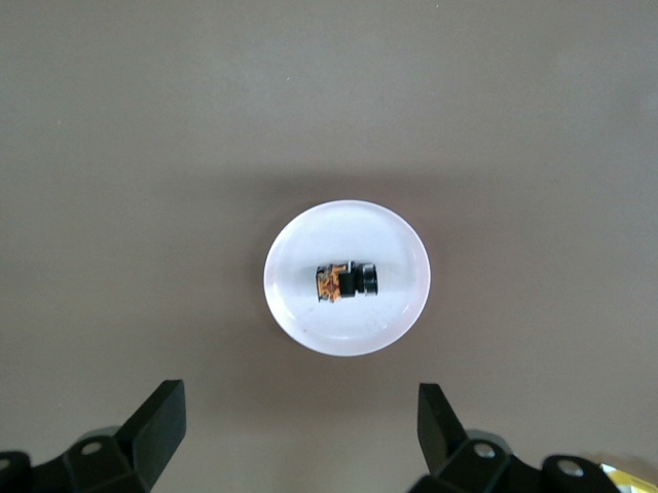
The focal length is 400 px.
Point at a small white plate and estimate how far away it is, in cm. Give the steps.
Location: (341, 230)
Opposite edges: (264, 278), (430, 278)
Size in the image = 430 - 264 = 166 px
True size ≈ 18.6 cm
Depth = focal length × true size / size in the image = 400 × 18.6 / 166 = 44.8 cm
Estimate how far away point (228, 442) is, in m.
0.52
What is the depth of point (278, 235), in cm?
42.7
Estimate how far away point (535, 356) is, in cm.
49.5
